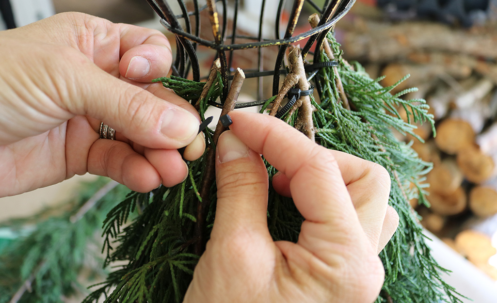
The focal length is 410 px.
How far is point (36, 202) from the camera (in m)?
0.627
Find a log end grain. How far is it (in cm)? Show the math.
Position in the image: (448, 202)
Opposite edges: (430, 203), (466, 200)
Size in the image = sqrt((466 - 430)^2 + (203 - 200)^2) = 36 px
Physical size ≈ 6.0 cm
Depth = focal length * physical size / size in the image = 410 * 6.0 / 36 = 68.3 cm
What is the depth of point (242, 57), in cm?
92.1
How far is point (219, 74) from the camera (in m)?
0.232
